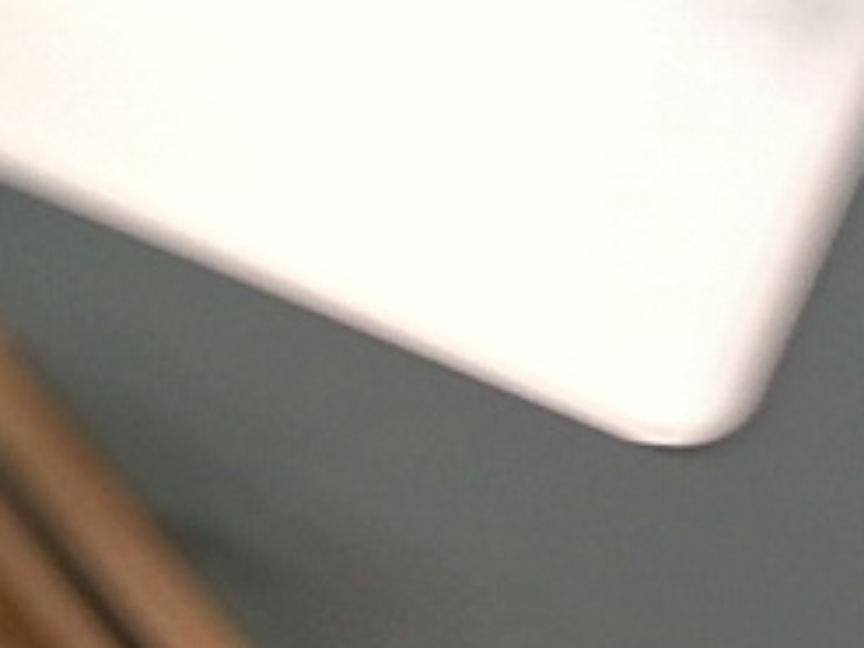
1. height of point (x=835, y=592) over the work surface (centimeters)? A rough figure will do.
Around 0 centimetres.
